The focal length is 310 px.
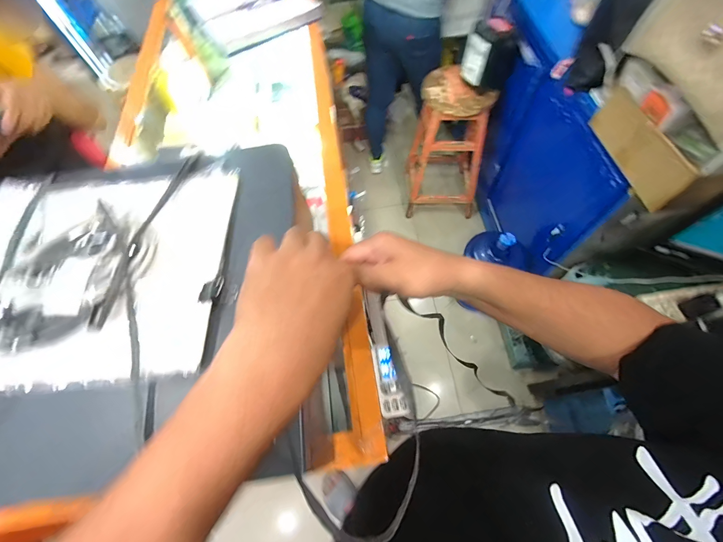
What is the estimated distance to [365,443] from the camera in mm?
365

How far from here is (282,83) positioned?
106.3 cm

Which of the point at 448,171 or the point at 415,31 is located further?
the point at 448,171

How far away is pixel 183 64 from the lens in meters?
1.028

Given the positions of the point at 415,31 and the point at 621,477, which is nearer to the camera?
the point at 621,477

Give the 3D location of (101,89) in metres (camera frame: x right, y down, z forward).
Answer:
(-1.601, -1.118, 1.930)

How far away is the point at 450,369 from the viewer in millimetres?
1531

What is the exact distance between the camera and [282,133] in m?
0.949

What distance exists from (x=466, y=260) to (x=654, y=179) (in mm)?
687

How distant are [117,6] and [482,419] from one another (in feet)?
8.526

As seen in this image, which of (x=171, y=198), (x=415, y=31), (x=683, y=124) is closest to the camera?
(x=171, y=198)

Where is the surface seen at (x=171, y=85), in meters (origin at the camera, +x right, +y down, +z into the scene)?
(-0.622, -0.607, 1.024)

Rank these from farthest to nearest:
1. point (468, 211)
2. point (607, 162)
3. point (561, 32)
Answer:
point (468, 211), point (561, 32), point (607, 162)

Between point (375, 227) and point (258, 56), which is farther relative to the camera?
point (375, 227)

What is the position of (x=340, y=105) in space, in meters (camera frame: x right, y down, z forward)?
(-0.133, -1.033, 1.955)

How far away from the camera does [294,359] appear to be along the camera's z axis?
18.2 centimetres

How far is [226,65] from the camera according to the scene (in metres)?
1.110

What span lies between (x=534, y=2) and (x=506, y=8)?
15.2 centimetres

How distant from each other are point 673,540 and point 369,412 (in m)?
0.268

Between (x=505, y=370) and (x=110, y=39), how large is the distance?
3063 mm

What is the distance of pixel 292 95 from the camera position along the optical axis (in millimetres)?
1007

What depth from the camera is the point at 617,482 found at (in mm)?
238

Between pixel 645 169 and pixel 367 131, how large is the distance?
1629 millimetres
